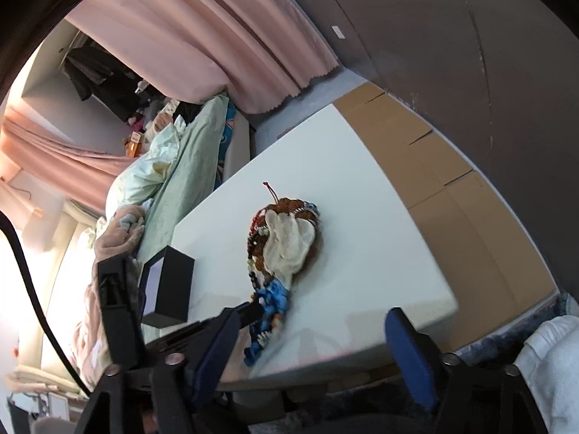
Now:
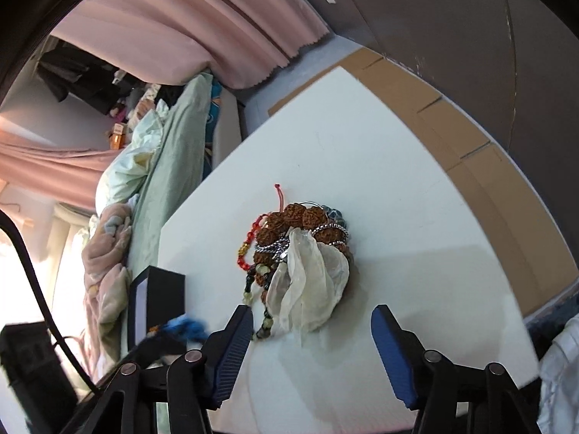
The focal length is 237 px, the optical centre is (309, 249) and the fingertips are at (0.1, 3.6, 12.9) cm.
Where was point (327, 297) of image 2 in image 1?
[298, 250]
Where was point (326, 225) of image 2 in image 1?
[302, 208]
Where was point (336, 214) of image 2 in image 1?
[313, 207]
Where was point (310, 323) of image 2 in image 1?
[289, 269]
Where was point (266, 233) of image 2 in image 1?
[263, 218]
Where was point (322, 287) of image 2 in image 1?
[295, 244]
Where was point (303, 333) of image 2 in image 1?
[284, 279]
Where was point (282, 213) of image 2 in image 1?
[276, 205]
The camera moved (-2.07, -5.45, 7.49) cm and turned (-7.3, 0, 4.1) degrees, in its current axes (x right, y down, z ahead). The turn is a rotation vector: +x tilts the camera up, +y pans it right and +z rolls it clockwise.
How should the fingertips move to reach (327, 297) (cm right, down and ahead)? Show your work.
Match in image 1: (298, 250)
Lens distortion: small
With the camera's turn undone = (298, 250) rotated by (7.3, 0, -4.1) degrees = (297, 220)
Disparity in y = 220 - 297 = -77 px
Pixels from centre = 220 - 249 = -29 px
Depth = (focal length · move down - pixels from centre · move ahead) / disparity = (237 · (-5.45) - (-29) · 7.49) / (-77) = (-1291.65 - (-217.21)) / (-77) = -1074.44 / (-77) = 14.0 cm
Right of the camera = (x - centre x) · depth / focal length = (327 - 309) · 14.0 / 237 = 1.1 cm
Down from the camera = (y - centre y) · depth / focal length = (297 - 249) · 14.0 / 237 = 2.8 cm
Offset = (right, down, depth) - fingertips = (1.1, 2.8, 14.0) - (0.1, 3.6, 12.9) = (1.0, -0.8, 1.1) cm
Would the fingertips close on that exact spot? maybe
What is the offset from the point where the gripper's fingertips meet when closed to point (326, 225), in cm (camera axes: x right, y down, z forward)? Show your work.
Match in image 1: (302, 208)
Lens distortion: small
With the camera's turn undone = (302, 208) rotated by (7.3, 0, -4.1) degrees = (298, 177)
Disparity in y = 177 - 225 = -48 px
Pixels from centre = 177 - 249 = -72 px
Depth = (focal length · move down - pixels from centre · move ahead) / disparity = (237 · (-5.45) - (-72) · 7.49) / (-48) = (-1291.65 - (-539.28)) / (-48) = -752.37 / (-48) = 15.7 cm
Right of the camera = (x - centre x) · depth / focal length = (326 - 309) · 15.7 / 237 = 1.1 cm
Down from the camera = (y - centre y) · depth / focal length = (225 - 249) · 15.7 / 237 = -1.6 cm
Offset = (right, down, depth) - fingertips = (1.1, -1.6, 15.7) - (0.1, 3.6, 12.9) = (1.0, -5.2, 2.8) cm
Would the fingertips close on that exact spot? no
